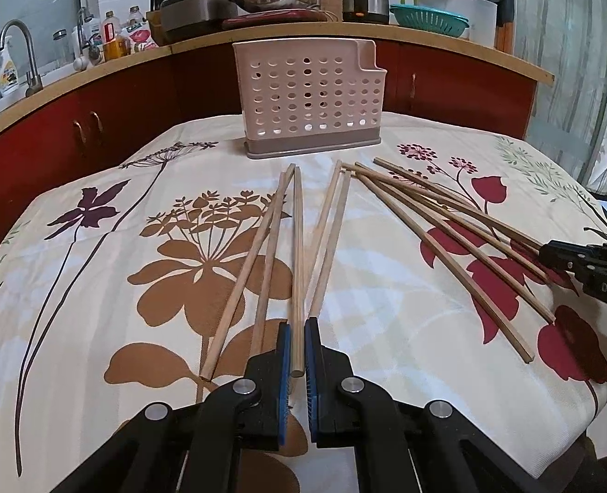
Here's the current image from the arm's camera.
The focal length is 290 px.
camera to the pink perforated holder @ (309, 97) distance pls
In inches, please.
11.8 inches
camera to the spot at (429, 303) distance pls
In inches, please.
6.9 inches
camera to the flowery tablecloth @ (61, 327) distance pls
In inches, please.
6.2 inches
